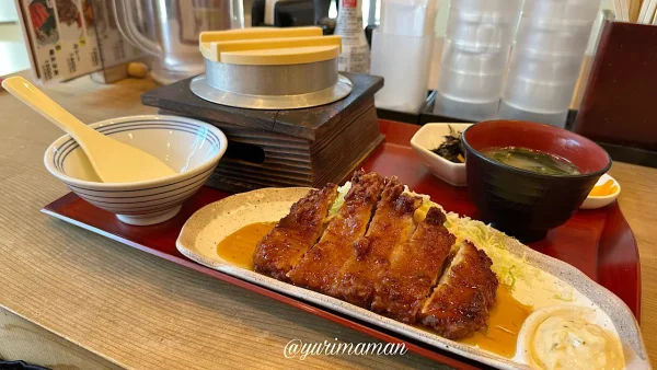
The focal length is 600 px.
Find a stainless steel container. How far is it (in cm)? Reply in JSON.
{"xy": [272, 71], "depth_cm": 50.5}
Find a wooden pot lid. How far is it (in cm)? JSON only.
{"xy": [269, 46], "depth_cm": 52.6}
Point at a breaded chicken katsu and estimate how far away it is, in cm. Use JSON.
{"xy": [382, 256], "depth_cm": 40.0}
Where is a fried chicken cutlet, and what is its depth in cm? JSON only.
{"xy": [378, 244], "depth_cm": 40.7}
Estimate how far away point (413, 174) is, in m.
0.565
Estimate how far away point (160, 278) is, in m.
0.430
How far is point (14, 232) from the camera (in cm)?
46.9
